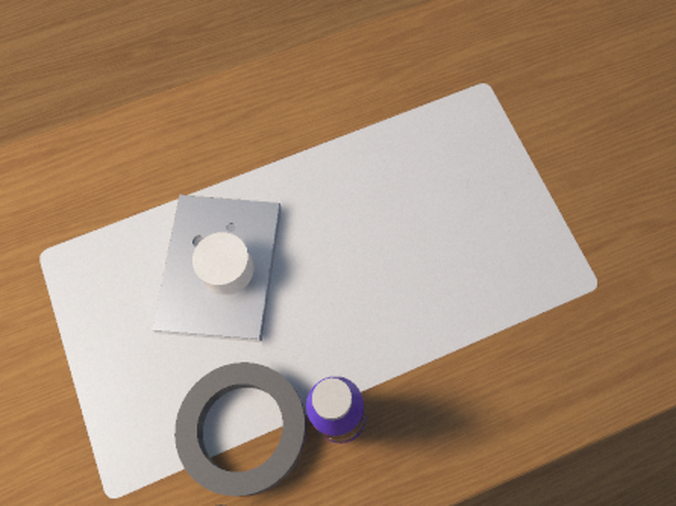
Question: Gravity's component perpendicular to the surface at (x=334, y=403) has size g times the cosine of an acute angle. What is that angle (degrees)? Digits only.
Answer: 0

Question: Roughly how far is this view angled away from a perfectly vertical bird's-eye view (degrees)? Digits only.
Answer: 19

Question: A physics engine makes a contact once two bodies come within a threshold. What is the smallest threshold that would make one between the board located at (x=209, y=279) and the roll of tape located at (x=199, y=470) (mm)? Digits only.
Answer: 24

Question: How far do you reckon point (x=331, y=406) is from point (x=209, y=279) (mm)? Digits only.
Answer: 191

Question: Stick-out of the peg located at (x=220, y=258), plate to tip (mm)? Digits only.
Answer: 35

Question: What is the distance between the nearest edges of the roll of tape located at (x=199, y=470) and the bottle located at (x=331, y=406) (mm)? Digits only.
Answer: 8

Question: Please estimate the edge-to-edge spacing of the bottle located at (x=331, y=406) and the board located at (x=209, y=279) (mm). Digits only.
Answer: 81

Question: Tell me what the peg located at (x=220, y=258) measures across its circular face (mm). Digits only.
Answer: 51

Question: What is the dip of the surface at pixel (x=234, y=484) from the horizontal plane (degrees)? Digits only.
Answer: 0

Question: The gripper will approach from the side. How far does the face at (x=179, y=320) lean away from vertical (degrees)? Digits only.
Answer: 90

